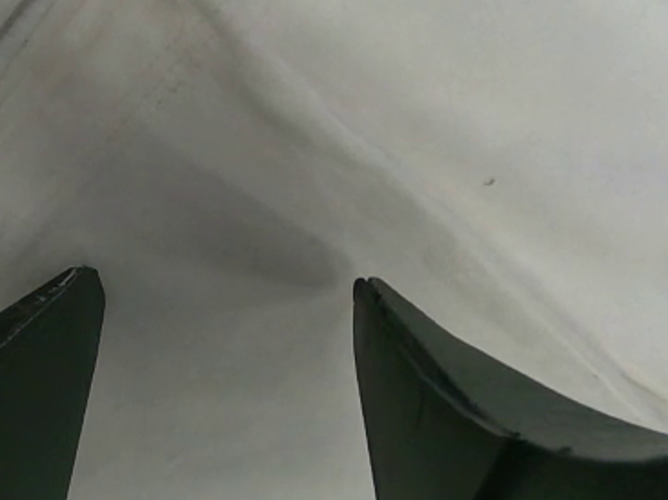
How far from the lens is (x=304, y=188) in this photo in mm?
159

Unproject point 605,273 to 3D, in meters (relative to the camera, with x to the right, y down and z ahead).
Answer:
(0.070, 0.006, 0.197)

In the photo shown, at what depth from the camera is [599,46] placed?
17.4 cm

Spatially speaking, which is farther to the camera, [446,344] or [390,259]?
[390,259]

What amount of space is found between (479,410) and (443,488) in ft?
0.033

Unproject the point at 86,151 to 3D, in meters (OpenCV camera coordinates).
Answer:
(-0.050, -0.020, 0.140)

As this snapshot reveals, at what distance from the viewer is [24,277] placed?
14.4cm

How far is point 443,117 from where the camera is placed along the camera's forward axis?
0.543ft

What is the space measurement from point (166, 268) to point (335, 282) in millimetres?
40

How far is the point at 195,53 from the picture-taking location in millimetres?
141

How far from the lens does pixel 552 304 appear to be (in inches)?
7.64

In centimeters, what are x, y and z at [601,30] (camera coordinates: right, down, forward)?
(6.2, -5.2, 17.3)

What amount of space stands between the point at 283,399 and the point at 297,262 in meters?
0.035

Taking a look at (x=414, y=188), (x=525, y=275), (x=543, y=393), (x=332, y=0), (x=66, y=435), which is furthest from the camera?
(x=525, y=275)

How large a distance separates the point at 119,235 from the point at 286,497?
0.083 m

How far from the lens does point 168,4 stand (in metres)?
0.136

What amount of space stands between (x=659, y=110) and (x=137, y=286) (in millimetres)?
135

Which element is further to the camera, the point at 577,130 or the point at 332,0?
the point at 577,130

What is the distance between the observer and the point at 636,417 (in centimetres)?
21.6

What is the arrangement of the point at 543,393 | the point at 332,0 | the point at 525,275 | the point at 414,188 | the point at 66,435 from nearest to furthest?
the point at 543,393, the point at 66,435, the point at 332,0, the point at 414,188, the point at 525,275

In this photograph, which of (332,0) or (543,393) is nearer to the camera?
(543,393)

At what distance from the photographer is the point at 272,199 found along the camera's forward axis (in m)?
0.157
